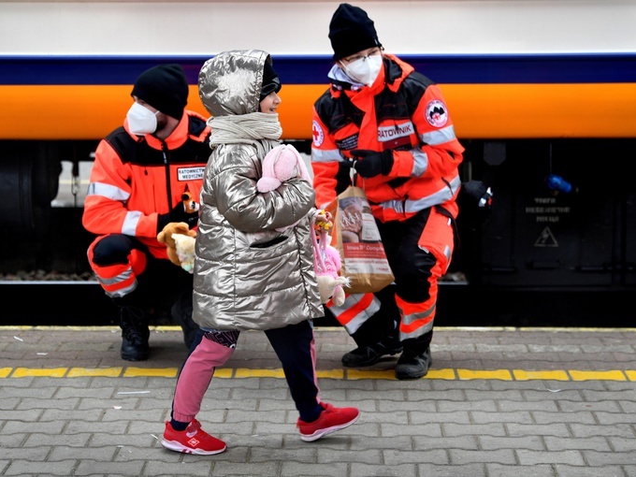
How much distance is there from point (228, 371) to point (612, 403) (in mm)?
1640

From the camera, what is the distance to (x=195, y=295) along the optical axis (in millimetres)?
3532

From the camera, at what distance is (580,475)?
11.4 ft

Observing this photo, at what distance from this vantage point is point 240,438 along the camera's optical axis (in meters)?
3.83

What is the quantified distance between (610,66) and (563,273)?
1161 mm

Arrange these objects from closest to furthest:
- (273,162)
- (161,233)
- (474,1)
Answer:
(273,162)
(161,233)
(474,1)

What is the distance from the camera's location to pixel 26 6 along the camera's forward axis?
200 inches

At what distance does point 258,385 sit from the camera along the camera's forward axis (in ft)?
14.5

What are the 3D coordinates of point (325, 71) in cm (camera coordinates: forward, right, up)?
(506, 3, 81)

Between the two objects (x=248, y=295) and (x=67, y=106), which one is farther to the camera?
(x=67, y=106)

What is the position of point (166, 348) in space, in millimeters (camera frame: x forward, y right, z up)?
(4980, -732, -529)

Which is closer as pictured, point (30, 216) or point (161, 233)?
point (161, 233)

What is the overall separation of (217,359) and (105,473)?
536 mm

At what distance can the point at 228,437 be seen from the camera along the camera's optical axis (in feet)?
12.6

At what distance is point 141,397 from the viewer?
14.0 ft

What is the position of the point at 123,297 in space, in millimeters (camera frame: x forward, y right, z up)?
(4736, -889, -272)

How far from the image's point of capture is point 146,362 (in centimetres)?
475

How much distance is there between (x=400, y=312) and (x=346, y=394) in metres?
0.45

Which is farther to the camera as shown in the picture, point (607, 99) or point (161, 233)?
point (607, 99)

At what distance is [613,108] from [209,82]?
2422 mm

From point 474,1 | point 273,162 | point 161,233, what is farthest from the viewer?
point 474,1

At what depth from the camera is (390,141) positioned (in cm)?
444

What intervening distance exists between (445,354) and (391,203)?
2.64 feet
